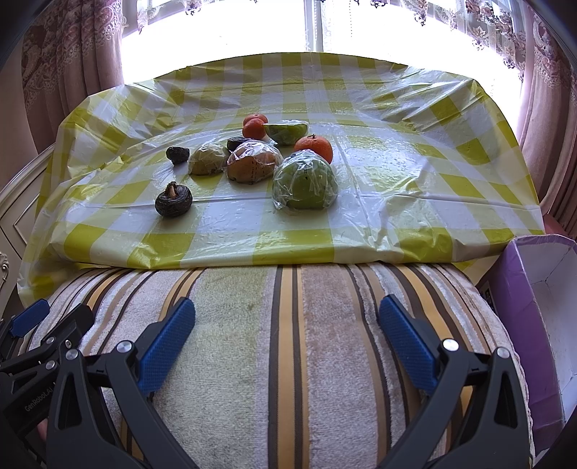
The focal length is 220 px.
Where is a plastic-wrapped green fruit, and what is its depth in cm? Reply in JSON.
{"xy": [305, 185], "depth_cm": 18.3}
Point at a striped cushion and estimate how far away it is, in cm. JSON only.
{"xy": [289, 343], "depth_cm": 10.3}
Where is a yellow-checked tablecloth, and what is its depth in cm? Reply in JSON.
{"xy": [224, 238], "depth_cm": 17.5}
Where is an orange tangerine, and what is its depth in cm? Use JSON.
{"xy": [315, 147], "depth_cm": 22.2}
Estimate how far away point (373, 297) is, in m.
0.127
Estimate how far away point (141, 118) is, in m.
0.424
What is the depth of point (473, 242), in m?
0.157
